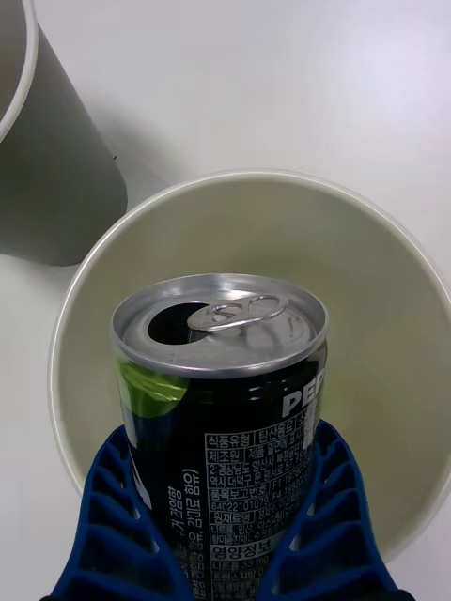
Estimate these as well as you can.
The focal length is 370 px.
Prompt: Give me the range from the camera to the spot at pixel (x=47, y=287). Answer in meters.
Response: 0.436 meters

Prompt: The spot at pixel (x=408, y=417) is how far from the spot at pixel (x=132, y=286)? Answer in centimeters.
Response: 18.0 centimeters

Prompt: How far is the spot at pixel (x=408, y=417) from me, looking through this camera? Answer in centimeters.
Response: 20.5 centimeters

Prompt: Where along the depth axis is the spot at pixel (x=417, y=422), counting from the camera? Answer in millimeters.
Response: 196 millimeters

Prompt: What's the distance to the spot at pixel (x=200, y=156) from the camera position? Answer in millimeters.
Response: 438 millimeters

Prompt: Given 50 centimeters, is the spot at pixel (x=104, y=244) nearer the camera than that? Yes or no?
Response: yes

